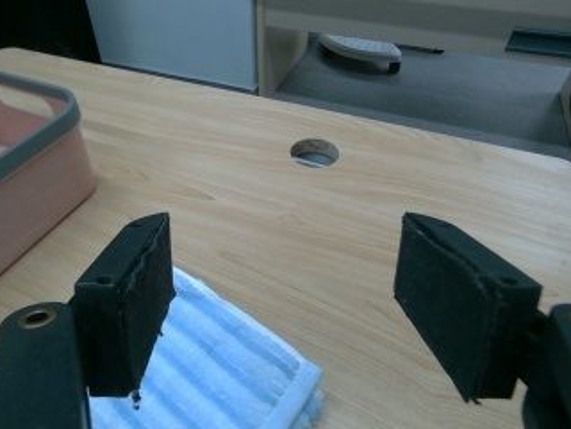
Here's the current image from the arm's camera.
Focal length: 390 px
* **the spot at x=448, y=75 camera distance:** 70 inches.
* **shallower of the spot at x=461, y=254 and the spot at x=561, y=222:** The spot at x=461, y=254.
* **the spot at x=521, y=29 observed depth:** 45 inches.
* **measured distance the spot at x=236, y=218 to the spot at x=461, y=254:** 10 inches.
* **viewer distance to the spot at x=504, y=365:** 3 inches.
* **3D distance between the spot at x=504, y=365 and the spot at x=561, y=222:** 13 inches.
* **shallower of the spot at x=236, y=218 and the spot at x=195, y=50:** The spot at x=236, y=218.
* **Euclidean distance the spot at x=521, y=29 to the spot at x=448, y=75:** 26 inches.
